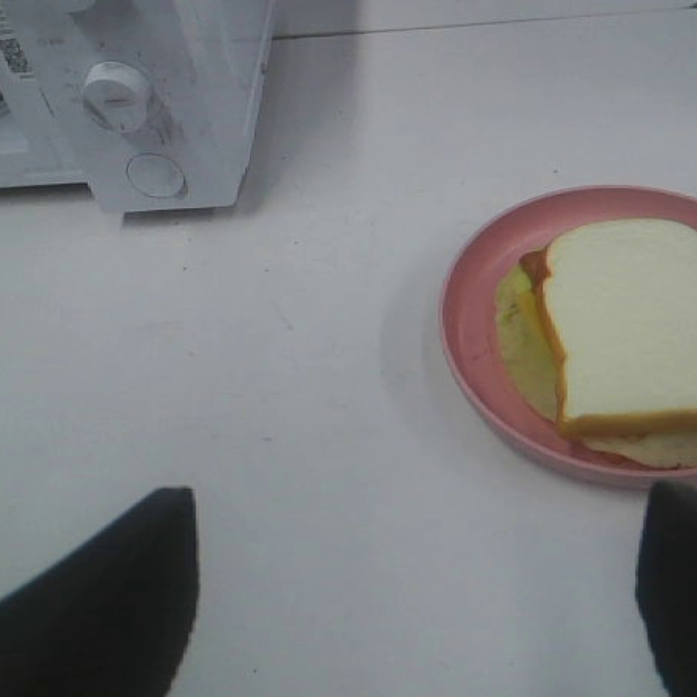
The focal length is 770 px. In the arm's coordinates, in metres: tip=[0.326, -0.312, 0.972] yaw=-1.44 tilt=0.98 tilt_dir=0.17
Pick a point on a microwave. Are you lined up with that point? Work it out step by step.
Microwave: pixel (128, 99)
Spot straight below the gripper: below the image
Error right in the image ≈ -0.168 m
Error up in the image ≈ 0.322 m
Image right, in the arm's axes = (cos(yaw), sin(yaw)) = (cos(-1.44), sin(-1.44)) = (0.130, -0.991)
Image up, in the arm's axes = (-sin(yaw), cos(yaw)) = (0.991, 0.130)
Move = error right × image right + error up × image up = -0.168 × (0.130, -0.991) + 0.322 × (0.991, 0.130) = (0.297, 0.208) m
New position = tip + move = (0.326, -0.312) + (0.297, 0.208) = (0.623, -0.104) m
Distance to move = √(0.297² + 0.208²) = 0.363 m
Lined up (within 0.02 m)? 0.363 ≥ 0.02, so no
